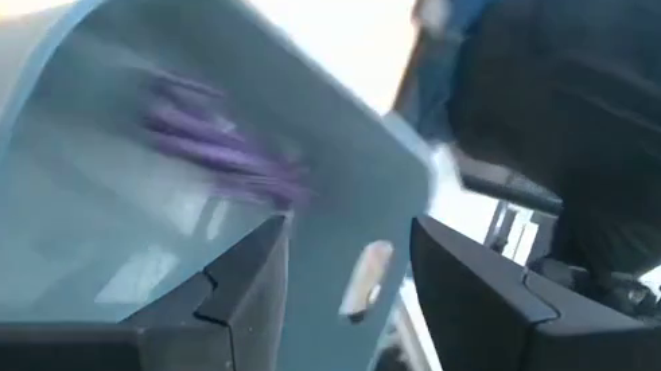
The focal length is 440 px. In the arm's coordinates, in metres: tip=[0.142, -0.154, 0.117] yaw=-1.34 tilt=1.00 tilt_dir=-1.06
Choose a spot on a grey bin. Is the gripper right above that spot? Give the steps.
Grey bin: pixel (38, 210)
Spot straight below the gripper: (104, 195)
Gap right in the image ≈ -0.023 m
Gap up in the image ≈ -0.002 m
Image right, in the arm's axes = (cos(yaw), sin(yaw)) = (cos(-1.34), sin(-1.34)) = (0.229, -0.973)
Image up, in the arm's axes = (-sin(yaw), cos(yaw)) = (0.973, 0.229)
Move = gap right · image right + gap up · image up = -0.023 · (0.229, -0.973) + (-0.002) · (0.973, 0.229) = (-0.007, 0.022) m
Goal = tip + move = (0.142, -0.154) + (-0.007, 0.022) = (0.135, -0.132) m
Length of the move = √((-0.007)² + 0.022²) = 0.023 m
Lined up (within 0.02 m)? 0.023 ≥ 0.02, so no
